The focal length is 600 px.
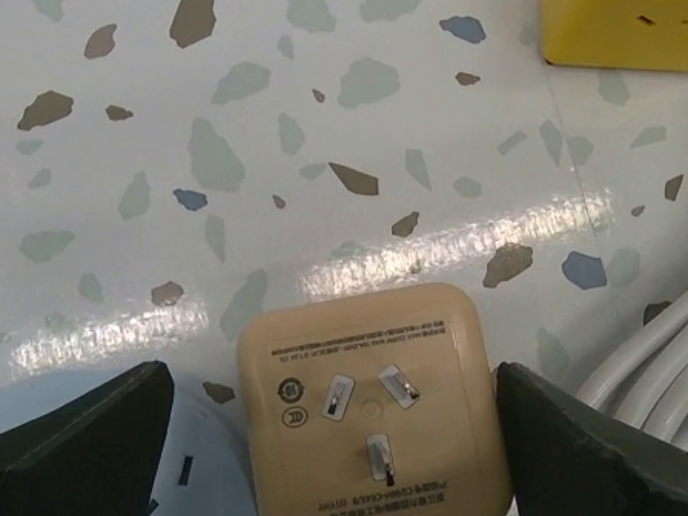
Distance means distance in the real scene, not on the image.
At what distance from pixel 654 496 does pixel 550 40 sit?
161 millimetres

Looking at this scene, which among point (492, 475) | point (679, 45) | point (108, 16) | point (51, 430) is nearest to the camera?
point (51, 430)

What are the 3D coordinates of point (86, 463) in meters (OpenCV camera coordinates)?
(-0.044, 0.035, 0.102)

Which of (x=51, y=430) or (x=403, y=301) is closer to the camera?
(x=51, y=430)

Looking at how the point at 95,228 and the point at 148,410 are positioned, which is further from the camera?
the point at 95,228

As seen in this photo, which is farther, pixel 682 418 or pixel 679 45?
pixel 679 45

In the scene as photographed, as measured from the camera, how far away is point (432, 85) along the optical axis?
7.99 inches

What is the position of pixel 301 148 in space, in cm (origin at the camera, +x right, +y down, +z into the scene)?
(-1.4, -3.6, 20.0)

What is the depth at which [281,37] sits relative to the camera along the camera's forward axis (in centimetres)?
20.5

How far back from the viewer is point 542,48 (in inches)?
7.84

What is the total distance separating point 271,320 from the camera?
0.454 ft

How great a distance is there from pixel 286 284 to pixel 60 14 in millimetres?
119

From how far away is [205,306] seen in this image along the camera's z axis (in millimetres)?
193

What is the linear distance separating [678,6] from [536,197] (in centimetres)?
6.7

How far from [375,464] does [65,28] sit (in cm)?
17.6

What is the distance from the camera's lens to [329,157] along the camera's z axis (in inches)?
7.86

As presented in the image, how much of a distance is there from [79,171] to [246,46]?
0.069 metres

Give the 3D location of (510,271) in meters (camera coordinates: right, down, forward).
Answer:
(0.055, 0.004, 0.195)

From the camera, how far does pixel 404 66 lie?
0.668 feet

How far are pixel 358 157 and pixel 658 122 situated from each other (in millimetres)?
103

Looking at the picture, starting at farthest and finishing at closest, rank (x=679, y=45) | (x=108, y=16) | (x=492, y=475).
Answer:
(x=108, y=16)
(x=679, y=45)
(x=492, y=475)

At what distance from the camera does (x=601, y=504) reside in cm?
8.4

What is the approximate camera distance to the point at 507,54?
20.4 centimetres
